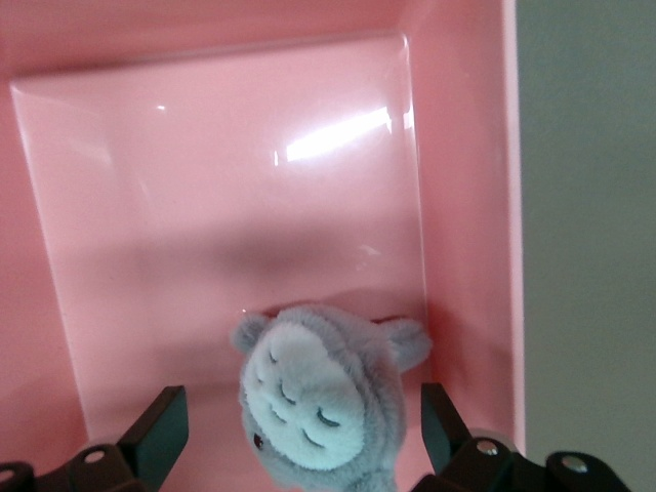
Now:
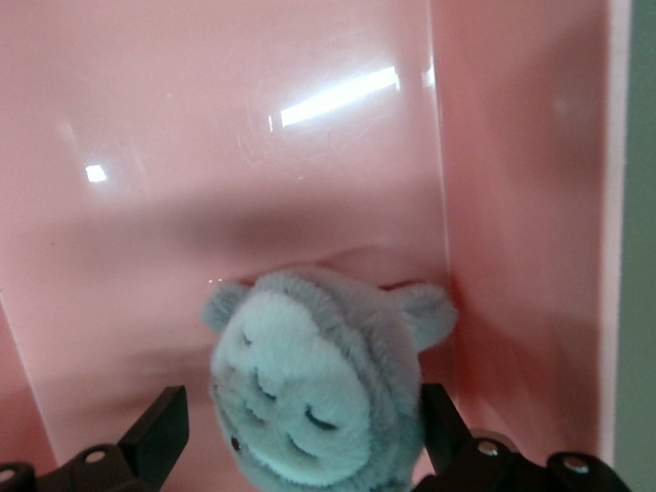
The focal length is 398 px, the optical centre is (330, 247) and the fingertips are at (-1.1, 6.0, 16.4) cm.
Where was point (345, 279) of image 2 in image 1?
[346, 314]
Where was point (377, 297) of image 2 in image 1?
[370, 329]
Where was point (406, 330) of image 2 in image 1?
[392, 354]
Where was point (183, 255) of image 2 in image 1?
[217, 289]
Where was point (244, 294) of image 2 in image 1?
[266, 324]
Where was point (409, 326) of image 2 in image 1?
[394, 351]
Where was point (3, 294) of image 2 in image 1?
[65, 315]
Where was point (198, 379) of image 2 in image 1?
[227, 391]
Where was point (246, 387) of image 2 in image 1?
[272, 395]
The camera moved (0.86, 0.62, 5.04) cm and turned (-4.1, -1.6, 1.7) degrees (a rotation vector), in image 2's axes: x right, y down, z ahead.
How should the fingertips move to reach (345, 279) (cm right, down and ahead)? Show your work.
Same point in image 1: (346, 314)
Lens distortion: small
Corrected for the turn = (346, 314) rotated by (4.1, 1.6, -1.7) degrees = (358, 284)
Parallax in x = 358 − 345 = 13 px
Pixels from centre = 358 − 330 = 28 px
Depth = (focal length × move right − pixels from centre × move ahead) ÷ parallax = (398 × 0.86 − 28 × 5.04) ÷ 13 = (342.28 − 141.12) ÷ 13 = 201.16 ÷ 13 = 15.5 cm
Right of the camera = (x − centre x) × depth ÷ focal length = (345 − 330) × 15.5 ÷ 398 = 0.6 cm
Down from the camera = (y − centre y) × depth ÷ focal length = (279 − 247) × 15.5 ÷ 398 = 1.2 cm
From the fingertips = (right, down, depth) − fingertips = (0.6, 1.2, 15.5) − (-1.1, 6.0, 16.4) = (1.7, -4.8, -0.9) cm
Between the fingers? no
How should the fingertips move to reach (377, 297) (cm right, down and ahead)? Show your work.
Same point in image 1: (370, 329)
Lens distortion: small
Corrected for the turn = (370, 329) rotated by (4.1, 1.6, -1.7) degrees = (383, 299)
Parallax in x = 383 − 377 = 6 px, too small to triangulate
Estimated depth ≈ 15.1 cm
Right of the camera = (x − centre x) × depth ÷ focal length = (377 − 330) × 15.1 ÷ 398 = 1.8 cm
Down from the camera = (y − centre y) × depth ÷ focal length = (297 − 247) × 15.1 ÷ 398 = 1.9 cm
From the fingertips = (right, down, depth) − fingertips = (1.8, 1.9, 15.1) − (-1.1, 6.0, 16.4) = (2.9, -4.1, -1.3) cm
Between the fingers? no
